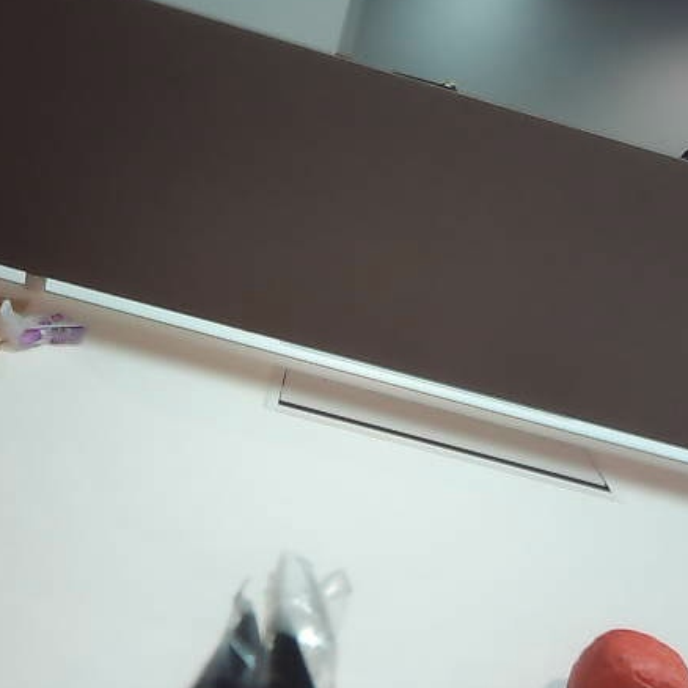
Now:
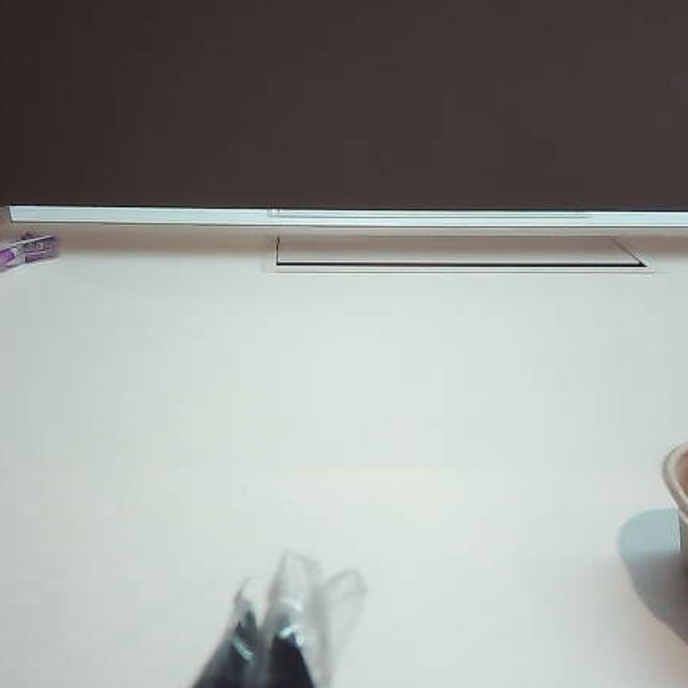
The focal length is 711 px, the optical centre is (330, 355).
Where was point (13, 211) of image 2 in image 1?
[49, 283]
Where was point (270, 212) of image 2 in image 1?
[284, 343]
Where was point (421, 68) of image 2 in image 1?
[452, 260]
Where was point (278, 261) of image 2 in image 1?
[281, 399]
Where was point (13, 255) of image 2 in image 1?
[41, 335]
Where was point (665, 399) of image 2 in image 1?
hidden
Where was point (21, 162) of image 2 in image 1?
[70, 244]
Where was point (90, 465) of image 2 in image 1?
[70, 598]
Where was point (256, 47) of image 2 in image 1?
[311, 206]
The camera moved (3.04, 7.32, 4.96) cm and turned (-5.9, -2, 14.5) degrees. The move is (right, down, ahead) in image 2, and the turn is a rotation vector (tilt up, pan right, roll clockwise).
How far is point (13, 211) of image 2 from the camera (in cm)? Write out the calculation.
Same point in image 1: (49, 283)
Lens distortion: small
Corrected for the turn = (49, 283) rotated by (5.9, 2, -14.5) degrees = (56, 280)
Parallax in y = 280 - 211 = 69 px
Pixels from centre = 280 - 355 = -75 px
Depth = (focal length * move down - pixels from centre * move ahead) / parallax = (711 * 7.32 - (-75) * 4.96) / 69 = (5204.52 - (-372)) / 69 = 5576.52 / 69 = 80.8 cm
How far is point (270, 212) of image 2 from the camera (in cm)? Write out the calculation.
Same point in image 1: (284, 343)
Lens distortion: small
Corrected for the turn = (284, 343) rotated by (5.9, 2, -14.5) degrees = (298, 279)
Parallax in y = 279 - 212 = 67 px
Pixels from centre = 279 - 355 = -76 px
Depth = (focal length * move down - pixels from centre * move ahead) / parallax = (711 * 7.32 - (-76) * 4.96) / 67 = (5204.52 - (-376.96)) / 67 = 5581.48 / 67 = 83.3 cm
